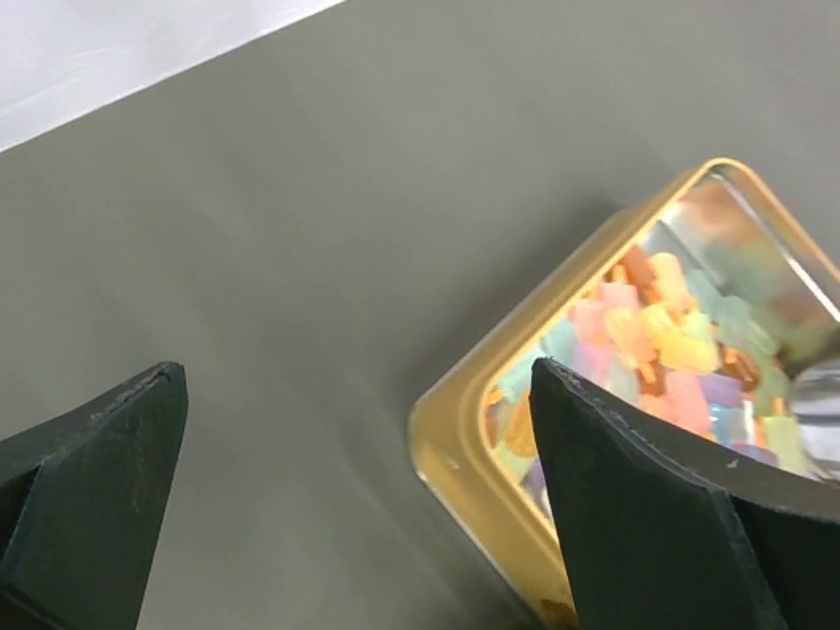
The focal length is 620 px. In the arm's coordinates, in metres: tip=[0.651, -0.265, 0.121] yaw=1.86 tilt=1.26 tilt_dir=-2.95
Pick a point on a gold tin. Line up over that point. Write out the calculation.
Gold tin: pixel (716, 217)
Where the gripper would land: (288, 433)
Offset right in the picture ≈ 0.192 m
Offset up in the picture ≈ 0.104 m
Picture right, in the arm's axes = (cos(yaw), sin(yaw)) = (cos(1.86), sin(1.86)) = (-0.285, 0.958)
Picture up, in the arm's axes = (-sin(yaw), cos(yaw)) = (-0.958, -0.285)
Move = offset right × picture right + offset up × picture up = 0.192 × (-0.285, 0.958) + 0.104 × (-0.958, -0.285) = (-0.154, 0.154) m
Target = tip + move = (0.651, -0.265) + (-0.154, 0.154) = (0.497, -0.111) m
Length of the move = √((-0.154)² + 0.154²) = 0.218 m
Lined up before the move (within 0.02 m)? 0.218 ≥ 0.02, so no
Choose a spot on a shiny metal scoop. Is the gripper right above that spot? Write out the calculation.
Shiny metal scoop: pixel (823, 390)
Where the gripper would land: (288, 433)
Offset right in the picture ≈ 0.258 m
Offset up in the picture ≈ 0.031 m
Picture right, in the arm's axes = (cos(yaw), sin(yaw)) = (cos(1.86), sin(1.86)) = (-0.285, 0.958)
Picture up, in the arm's axes = (-sin(yaw), cos(yaw)) = (-0.958, -0.285)
Move = offset right × picture right + offset up × picture up = 0.258 × (-0.285, 0.958) + 0.031 × (-0.958, -0.285) = (-0.103, 0.238) m
Target = tip + move = (0.651, -0.265) + (-0.103, 0.238) = (0.548, -0.027) m
Length of the move = √((-0.103)² + 0.238²) = 0.259 m
Lined up (within 0.02 m)? 0.259 ≥ 0.02, so no
